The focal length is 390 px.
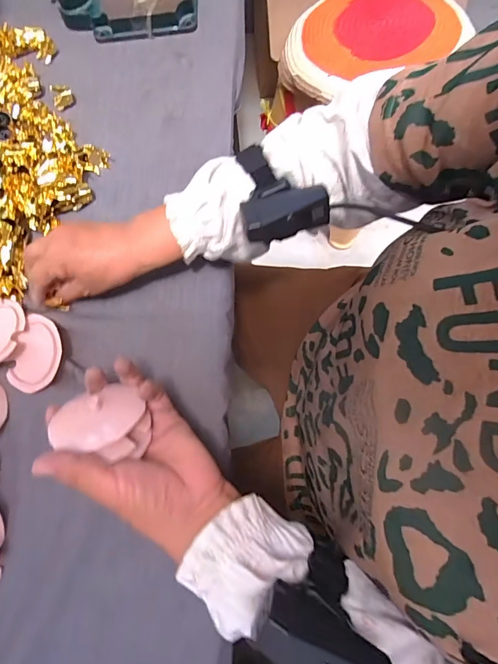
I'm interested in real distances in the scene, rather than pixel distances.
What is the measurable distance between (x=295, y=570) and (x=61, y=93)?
57.0cm

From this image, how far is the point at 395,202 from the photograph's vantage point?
33.6cm

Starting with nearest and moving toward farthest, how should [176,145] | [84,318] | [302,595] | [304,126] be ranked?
[302,595] → [304,126] → [84,318] → [176,145]

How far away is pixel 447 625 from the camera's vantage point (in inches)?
9.59

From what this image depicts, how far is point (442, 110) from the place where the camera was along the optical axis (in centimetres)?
25.2

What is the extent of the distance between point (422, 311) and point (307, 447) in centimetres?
21.8

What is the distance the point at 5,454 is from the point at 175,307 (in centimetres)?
22.4

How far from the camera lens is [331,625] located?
250 millimetres

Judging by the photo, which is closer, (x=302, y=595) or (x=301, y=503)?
(x=302, y=595)

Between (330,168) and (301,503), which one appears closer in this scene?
(330,168)

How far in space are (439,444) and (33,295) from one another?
1.171 feet

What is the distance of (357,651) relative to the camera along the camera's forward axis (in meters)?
0.244

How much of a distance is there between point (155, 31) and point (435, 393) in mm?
567

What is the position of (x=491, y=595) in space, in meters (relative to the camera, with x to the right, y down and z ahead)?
(0.106, 0.116, 0.217)

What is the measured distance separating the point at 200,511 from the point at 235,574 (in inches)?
1.69

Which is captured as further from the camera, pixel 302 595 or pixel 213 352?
pixel 213 352

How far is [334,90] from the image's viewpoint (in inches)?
28.08

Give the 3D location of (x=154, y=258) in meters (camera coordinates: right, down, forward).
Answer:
(-0.091, -0.071, 0.349)

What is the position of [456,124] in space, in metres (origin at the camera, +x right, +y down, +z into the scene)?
(0.125, -0.132, 0.251)

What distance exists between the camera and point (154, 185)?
451 mm

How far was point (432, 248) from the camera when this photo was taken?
27.2cm

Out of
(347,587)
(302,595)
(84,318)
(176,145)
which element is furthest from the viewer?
(176,145)

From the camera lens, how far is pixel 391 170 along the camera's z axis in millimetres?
296
